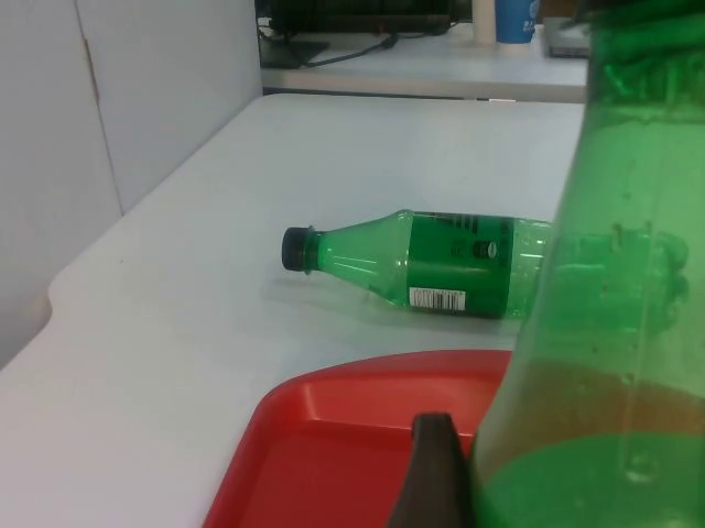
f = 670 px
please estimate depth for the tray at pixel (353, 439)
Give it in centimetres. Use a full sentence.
The range from the camera to the tray at pixel (353, 439) is 32.7 centimetres.
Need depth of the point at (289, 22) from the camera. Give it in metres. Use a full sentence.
In camera coordinates, the point at (289, 22) has a depth of 1.313 metres.
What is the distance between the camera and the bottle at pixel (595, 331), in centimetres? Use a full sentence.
Seen from the camera, the bottle at pixel (595, 331) lies at a depth of 8.0 centimetres.
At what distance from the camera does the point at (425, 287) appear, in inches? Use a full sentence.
The distance between the lens and the point at (425, 287) is 15.7 inches.
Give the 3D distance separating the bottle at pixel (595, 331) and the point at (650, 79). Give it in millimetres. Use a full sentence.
Measured point to point, the bottle at pixel (595, 331) and the point at (650, 79) are 30 millimetres apart.
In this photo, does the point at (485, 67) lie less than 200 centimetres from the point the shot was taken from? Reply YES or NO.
YES
